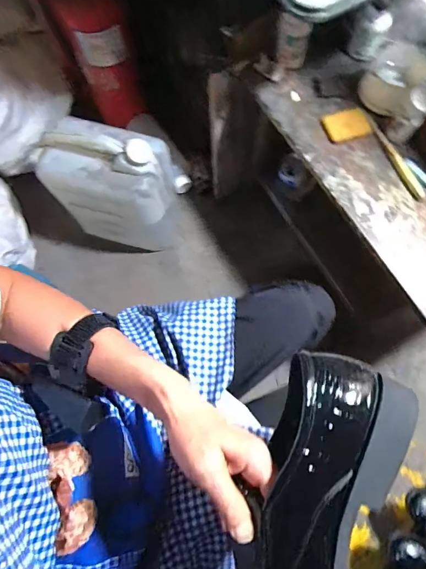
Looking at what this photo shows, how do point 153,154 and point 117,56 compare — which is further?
point 117,56

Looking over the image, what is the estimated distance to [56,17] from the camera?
0.76 m

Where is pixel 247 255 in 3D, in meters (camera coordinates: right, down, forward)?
(0.102, -0.084, 1.085)

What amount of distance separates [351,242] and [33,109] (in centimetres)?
78.2

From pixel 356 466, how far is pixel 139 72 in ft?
2.87

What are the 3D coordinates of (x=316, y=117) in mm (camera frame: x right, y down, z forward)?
(179, -287, 638)

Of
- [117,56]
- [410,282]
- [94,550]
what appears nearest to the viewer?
[94,550]

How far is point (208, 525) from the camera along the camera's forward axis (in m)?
0.39

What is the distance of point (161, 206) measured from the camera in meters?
0.77

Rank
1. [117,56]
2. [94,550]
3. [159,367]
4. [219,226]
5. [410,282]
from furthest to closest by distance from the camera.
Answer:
1. [219,226]
2. [117,56]
3. [410,282]
4. [94,550]
5. [159,367]

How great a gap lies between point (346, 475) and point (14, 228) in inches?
32.80

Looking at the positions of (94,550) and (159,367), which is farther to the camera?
(94,550)

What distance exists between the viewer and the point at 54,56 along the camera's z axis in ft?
3.08

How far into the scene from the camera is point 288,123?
2.115ft

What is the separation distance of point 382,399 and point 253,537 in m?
0.13

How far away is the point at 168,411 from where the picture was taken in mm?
292

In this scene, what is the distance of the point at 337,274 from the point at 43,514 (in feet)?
2.31

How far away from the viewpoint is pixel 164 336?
0.45m

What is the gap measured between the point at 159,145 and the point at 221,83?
164mm

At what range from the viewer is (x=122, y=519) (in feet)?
1.29

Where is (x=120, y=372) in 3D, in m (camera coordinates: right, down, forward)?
(-0.077, 0.073, 0.317)

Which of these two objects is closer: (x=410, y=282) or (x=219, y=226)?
(x=410, y=282)

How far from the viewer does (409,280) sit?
552 millimetres
